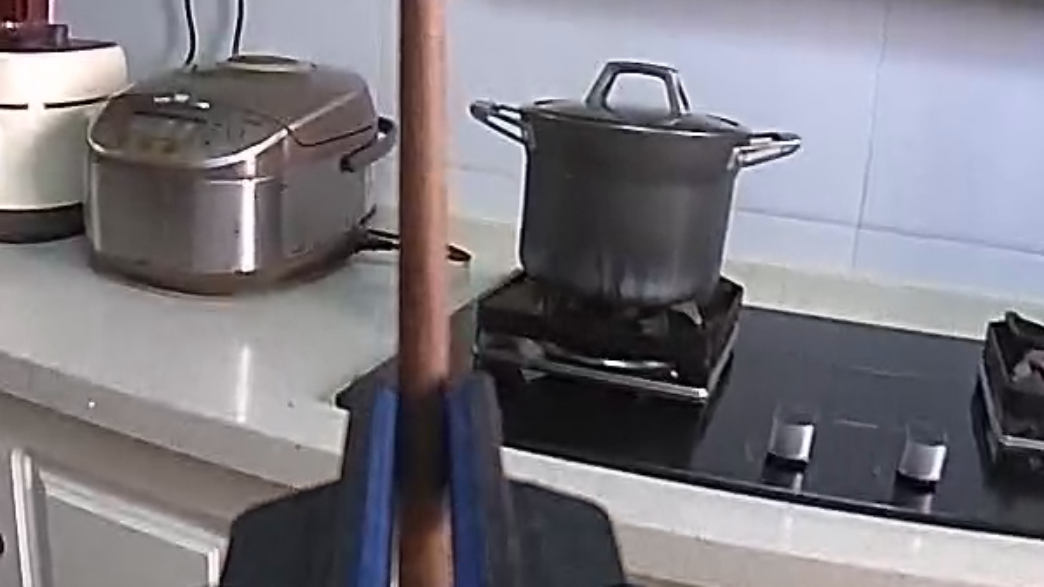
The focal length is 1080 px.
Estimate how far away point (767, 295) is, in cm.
115.0
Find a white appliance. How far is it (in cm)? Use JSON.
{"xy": [6, 107], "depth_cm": 114.9}
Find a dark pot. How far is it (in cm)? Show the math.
Pixel: (624, 192)
Edges: (520, 219), (797, 139)
Apparent span = sqrt((797 - 520)**2 + (219 - 139)**2) = 288 px
Physical span ~ 25.3 cm
Distance = focal length * physical span / apparent span = 1080 * 25.3 / 288 = 94.9 cm
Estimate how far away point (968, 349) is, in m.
1.01
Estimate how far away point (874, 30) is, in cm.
111.6
